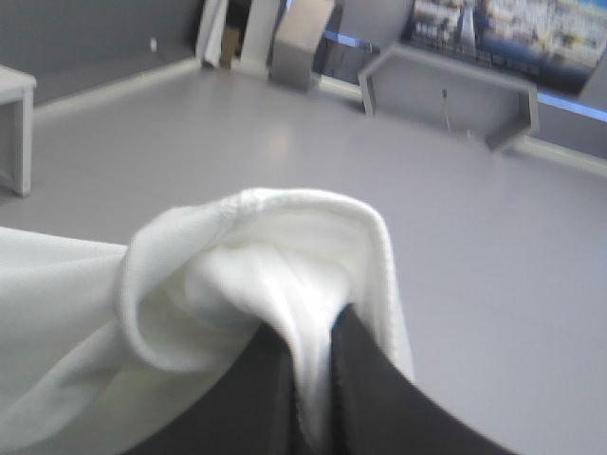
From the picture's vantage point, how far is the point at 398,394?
7.5cm

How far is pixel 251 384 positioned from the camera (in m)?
0.079

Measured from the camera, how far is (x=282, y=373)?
82 millimetres

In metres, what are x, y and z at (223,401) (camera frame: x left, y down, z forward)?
(0.012, 0.030, 0.073)

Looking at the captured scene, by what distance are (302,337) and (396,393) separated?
1.11 inches

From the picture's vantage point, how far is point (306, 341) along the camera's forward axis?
0.099 metres

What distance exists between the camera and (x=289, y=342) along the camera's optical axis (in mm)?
94

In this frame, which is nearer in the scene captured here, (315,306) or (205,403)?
(205,403)

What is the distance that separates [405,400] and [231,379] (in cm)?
2.9

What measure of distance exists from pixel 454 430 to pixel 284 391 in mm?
28

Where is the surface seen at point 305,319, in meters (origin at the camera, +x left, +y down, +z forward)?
(-0.001, 0.025, 0.103)

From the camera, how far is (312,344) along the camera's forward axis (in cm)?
9.8

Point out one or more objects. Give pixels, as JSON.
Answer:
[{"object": "T-shirt", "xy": [285, 246]}]

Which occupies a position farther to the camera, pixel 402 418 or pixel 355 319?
pixel 355 319

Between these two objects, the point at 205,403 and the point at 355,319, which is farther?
the point at 355,319

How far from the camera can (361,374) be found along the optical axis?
81 mm

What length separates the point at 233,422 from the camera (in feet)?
0.219
